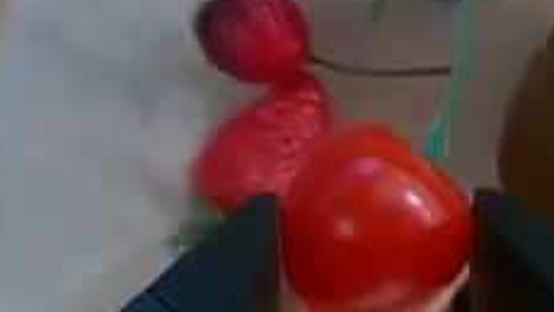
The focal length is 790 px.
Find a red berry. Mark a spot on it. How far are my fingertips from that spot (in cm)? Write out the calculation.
Where the fingertips would meet: at (386, 226), depth ~ 10.9 cm
Red berry: at (250, 20), depth ~ 16.3 cm
Ahead = object depth - fingertip depth = 16.3 - 10.9 = 5.4 cm
Right of the fingertips ~ -2.3 cm
Down from the fingertips ~ -3.3 cm
Total distance = sqrt(ahead**2 + right**2 + down**2) = sqrt(5.4**2 + (-2.3)**2 + (-3.3)**2) = 6.7 cm
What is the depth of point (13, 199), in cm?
19.1
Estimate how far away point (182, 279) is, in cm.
7.7
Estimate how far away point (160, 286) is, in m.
0.076
